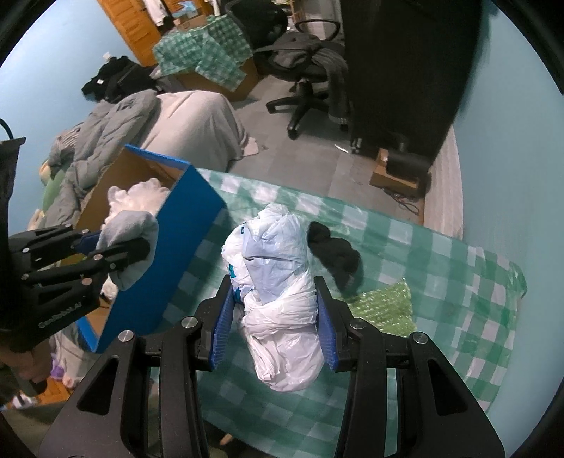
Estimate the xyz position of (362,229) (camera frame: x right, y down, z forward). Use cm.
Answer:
(12.4, 0.1, 28.4)

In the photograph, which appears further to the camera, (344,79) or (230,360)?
(344,79)

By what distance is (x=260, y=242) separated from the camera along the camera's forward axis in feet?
0.318

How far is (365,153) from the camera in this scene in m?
1.136

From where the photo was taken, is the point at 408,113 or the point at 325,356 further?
the point at 408,113

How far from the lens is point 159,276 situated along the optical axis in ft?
0.910

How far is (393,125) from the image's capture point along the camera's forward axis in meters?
0.814

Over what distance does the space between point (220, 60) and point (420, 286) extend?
1.623 meters

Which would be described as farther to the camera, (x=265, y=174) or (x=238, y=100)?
(x=238, y=100)

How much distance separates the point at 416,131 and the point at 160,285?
3.570ft

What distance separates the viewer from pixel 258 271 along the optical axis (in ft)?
0.315

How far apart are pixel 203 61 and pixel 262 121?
63.0 cm

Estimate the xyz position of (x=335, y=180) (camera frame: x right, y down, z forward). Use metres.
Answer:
(0.339, -0.259, 1.121)

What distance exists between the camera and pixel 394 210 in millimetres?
980

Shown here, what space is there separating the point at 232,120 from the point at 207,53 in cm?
57.7

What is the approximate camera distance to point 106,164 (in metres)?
0.807

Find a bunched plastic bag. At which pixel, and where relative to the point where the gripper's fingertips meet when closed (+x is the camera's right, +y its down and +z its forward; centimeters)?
(279, 299), offset (0.2, -0.6, -3.7)

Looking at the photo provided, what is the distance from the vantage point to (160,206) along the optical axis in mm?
242
